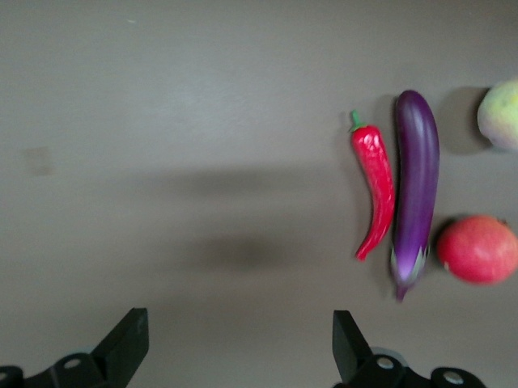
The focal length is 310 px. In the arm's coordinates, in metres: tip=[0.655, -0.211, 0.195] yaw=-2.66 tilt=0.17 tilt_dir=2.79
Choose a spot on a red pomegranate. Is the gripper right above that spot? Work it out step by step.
Red pomegranate: at (477, 249)
Going straight down, the gripper lands at: (231, 214)
Offset right in the picture ≈ 0.275 m
Offset up in the picture ≈ -0.042 m
Picture right, in the arm's axes = (cos(yaw), sin(yaw)) = (cos(-2.66), sin(-2.66)) = (-0.886, -0.463)
Picture up, in the arm's axes = (-sin(yaw), cos(yaw)) = (0.463, -0.886)
Move = offset right · picture right + offset up · picture up = 0.275 · (-0.886, -0.463) + (-0.042) · (0.463, -0.886) = (-0.263, -0.090) m
Goal = tip + move = (0.655, -0.211) + (-0.263, -0.090) = (0.392, -0.301) m
Length of the move = √((-0.263)² + (-0.090)²) = 0.278 m
Lined up (within 0.02 m)? 0.278 ≥ 0.02, so no
